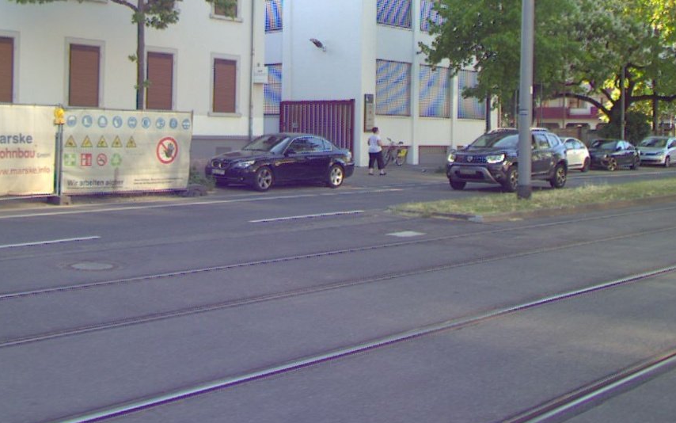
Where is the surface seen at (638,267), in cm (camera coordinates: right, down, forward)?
(326, 55, 935)

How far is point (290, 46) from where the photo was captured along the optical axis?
112ft

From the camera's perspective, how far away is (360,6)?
31935mm

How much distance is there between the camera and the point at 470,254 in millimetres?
9720

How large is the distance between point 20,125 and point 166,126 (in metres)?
3.71

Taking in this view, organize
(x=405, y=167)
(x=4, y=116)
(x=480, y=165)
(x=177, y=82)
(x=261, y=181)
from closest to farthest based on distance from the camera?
(x=4, y=116) → (x=261, y=181) → (x=480, y=165) → (x=177, y=82) → (x=405, y=167)

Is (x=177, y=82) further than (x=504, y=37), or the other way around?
(x=504, y=37)

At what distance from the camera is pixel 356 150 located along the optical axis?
32.4 m

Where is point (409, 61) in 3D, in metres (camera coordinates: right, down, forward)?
(3.08, -6.41, 34.91)

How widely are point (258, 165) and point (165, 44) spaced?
6713 millimetres

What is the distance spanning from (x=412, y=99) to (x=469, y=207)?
866 inches

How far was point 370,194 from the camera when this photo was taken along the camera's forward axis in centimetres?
1742

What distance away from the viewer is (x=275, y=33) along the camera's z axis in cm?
3477

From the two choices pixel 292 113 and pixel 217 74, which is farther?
pixel 292 113

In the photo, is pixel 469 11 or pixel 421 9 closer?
pixel 469 11

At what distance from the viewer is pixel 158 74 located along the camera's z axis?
79.7 feet

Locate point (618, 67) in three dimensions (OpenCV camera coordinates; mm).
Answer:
(17369, -8839, 51727)

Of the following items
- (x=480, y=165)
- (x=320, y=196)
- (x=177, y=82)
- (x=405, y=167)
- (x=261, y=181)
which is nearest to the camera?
(x=320, y=196)

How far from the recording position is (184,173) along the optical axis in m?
19.3

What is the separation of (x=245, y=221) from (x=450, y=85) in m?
27.1

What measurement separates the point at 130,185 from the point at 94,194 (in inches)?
41.2

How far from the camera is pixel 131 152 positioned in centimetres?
1698

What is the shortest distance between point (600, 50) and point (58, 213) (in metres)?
39.7
